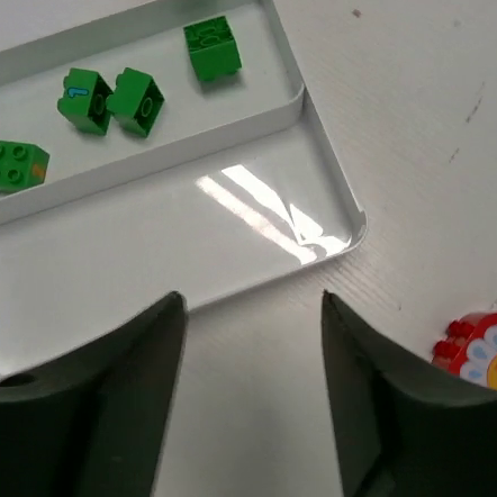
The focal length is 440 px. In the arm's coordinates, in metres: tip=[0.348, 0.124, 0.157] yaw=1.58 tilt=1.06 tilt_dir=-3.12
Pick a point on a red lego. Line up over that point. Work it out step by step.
Red lego: pixel (487, 349)
Going straight down, the gripper lands at: (267, 316)
Gap right in the picture ~ 0.129 m
Gap up in the picture ~ -0.020 m
Picture right, in the arm's axes = (cos(yaw), sin(yaw)) = (cos(1.58), sin(1.58)) = (-0.009, 1.000)
Picture up, in the arm's axes = (-sin(yaw), cos(yaw)) = (-1.000, -0.009)
Move = gap right * picture right + gap up * picture up = 0.129 * (-0.009, 1.000) + (-0.020) * (-1.000, -0.009) = (0.019, 0.129) m
New position = tip + move = (0.348, 0.124) + (0.019, 0.129) = (0.367, 0.253) m
Length of the move = sqrt(0.019**2 + 0.129**2) = 0.130 m
Already lined up (within 0.02 m)? 0.130 >= 0.02, so no
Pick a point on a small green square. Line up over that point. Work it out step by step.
Small green square: pixel (17, 165)
Going straight down, the gripper lands at: (267, 316)
Gap right in the picture ~ -0.162 m
Gap up in the picture ~ 0.094 m
Picture right, in the arm's axes = (cos(yaw), sin(yaw)) = (cos(1.58), sin(1.58)) = (-0.009, 1.000)
Picture up, in the arm's axes = (-sin(yaw), cos(yaw)) = (-1.000, -0.009)
Move = gap right * picture right + gap up * picture up = -0.162 * (-0.009, 1.000) + 0.094 * (-1.000, -0.009) = (-0.093, -0.163) m
New position = tip + move = (0.348, 0.124) + (-0.093, -0.163) = (0.255, -0.039) m
Length of the move = sqrt((-0.093)**2 + (-0.163)**2) = 0.188 m
Already lined up (within 0.02 m)? 0.188 >= 0.02, so no
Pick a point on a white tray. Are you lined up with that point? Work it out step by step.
White tray: pixel (17, 292)
Going straight down, the gripper lands at: (267, 316)
Gap right in the picture ~ -0.170 m
Gap up in the picture ~ 0.015 m
Picture right, in the arm's axes = (cos(yaw), sin(yaw)) = (cos(1.58), sin(1.58)) = (-0.009, 1.000)
Picture up, in the arm's axes = (-sin(yaw), cos(yaw)) = (-1.000, -0.009)
Move = gap right * picture right + gap up * picture up = -0.170 * (-0.009, 1.000) + 0.015 * (-1.000, -0.009) = (-0.013, -0.170) m
New position = tip + move = (0.348, 0.124) + (-0.013, -0.170) = (0.335, -0.046) m
Length of the move = sqrt((-0.013)**2 + (-0.170)**2) = 0.170 m
Lined up (within 0.02 m)? 0.170 >= 0.02, so no
